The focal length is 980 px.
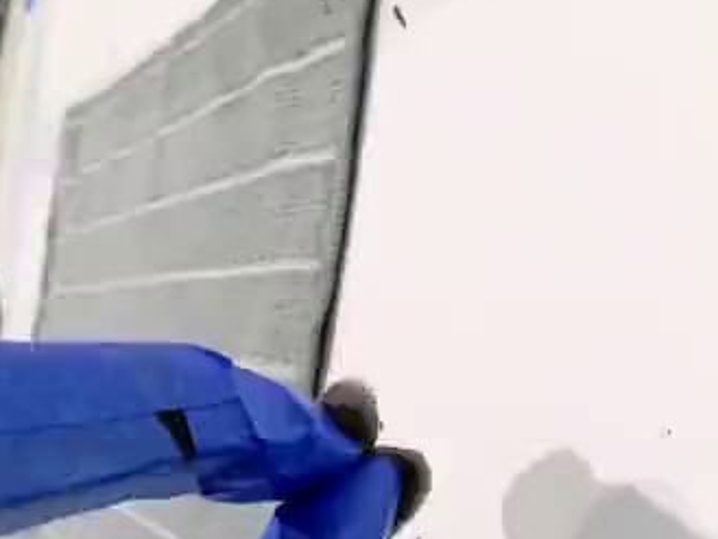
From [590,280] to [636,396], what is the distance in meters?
0.021

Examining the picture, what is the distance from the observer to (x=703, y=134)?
0.133 metres

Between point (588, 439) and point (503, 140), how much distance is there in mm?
58

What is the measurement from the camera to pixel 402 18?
21.1 centimetres

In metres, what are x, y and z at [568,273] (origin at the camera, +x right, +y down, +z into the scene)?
(0.032, 0.001, 0.150)

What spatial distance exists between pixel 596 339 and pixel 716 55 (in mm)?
42

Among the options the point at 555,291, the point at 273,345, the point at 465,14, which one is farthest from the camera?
the point at 273,345

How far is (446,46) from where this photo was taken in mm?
194

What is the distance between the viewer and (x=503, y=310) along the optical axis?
0.533 ft

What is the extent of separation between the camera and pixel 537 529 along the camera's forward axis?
144 millimetres

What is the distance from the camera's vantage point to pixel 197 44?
329 mm

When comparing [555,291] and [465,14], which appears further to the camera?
[465,14]

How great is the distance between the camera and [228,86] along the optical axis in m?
0.294

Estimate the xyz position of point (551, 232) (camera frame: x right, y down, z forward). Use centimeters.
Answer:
(3.0, -0.6, 15.6)

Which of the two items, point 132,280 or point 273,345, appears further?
point 132,280

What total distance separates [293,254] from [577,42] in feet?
0.310

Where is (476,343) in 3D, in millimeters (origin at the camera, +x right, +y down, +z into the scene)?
(20, 13, 167)

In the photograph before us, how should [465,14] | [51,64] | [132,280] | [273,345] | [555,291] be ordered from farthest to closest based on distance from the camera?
[51,64] → [132,280] → [273,345] → [465,14] → [555,291]

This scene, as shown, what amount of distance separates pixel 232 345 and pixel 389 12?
91 millimetres

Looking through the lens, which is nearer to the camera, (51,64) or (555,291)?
(555,291)

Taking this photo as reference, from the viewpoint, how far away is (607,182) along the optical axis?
5.79 inches

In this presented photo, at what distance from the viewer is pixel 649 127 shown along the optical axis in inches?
5.58
